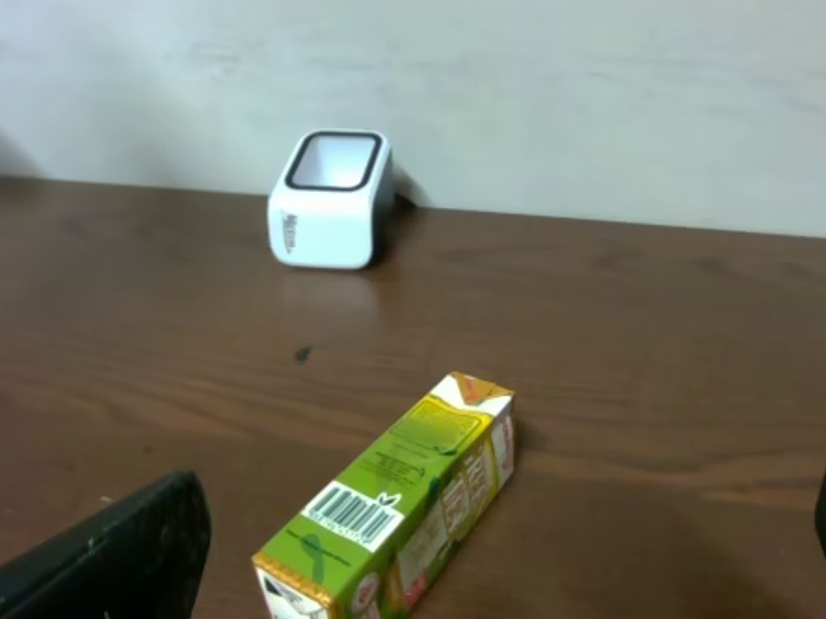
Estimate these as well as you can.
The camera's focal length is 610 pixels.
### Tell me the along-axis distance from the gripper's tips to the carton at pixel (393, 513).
approx. 10.1 cm

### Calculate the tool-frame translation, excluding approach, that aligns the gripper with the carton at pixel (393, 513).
left by 4.2 cm and down by 9.9 cm

